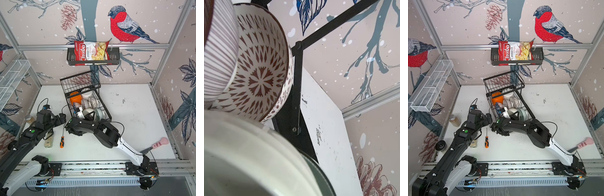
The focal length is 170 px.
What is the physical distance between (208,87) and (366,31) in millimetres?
545

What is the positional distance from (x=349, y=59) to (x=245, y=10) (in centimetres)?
49.3

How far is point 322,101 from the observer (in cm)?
56.7

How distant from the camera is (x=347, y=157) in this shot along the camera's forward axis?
566 mm

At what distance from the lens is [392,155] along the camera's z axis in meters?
0.613

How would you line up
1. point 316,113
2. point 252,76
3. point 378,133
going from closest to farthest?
point 252,76, point 316,113, point 378,133

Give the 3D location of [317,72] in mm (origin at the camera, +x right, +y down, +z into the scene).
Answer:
(62, -84, 633)

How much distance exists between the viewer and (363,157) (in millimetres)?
676

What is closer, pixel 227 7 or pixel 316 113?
pixel 227 7

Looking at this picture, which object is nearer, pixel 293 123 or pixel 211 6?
pixel 211 6

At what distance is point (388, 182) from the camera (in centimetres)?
57.8

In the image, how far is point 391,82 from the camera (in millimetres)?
708

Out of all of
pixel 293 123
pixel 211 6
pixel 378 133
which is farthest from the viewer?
pixel 378 133

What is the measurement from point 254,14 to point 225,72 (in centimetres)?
9.3

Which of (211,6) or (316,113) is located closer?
(211,6)

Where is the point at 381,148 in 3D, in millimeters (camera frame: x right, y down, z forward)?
(326, 197, 651)

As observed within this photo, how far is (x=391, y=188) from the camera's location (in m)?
0.565

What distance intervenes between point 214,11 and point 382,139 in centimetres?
72.0

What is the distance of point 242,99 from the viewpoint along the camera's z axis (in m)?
0.200

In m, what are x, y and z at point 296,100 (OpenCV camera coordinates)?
(-0.006, 0.005, 0.230)

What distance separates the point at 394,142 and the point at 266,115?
0.648 metres

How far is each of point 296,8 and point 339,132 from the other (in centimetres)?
39.0

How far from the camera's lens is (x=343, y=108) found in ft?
2.650
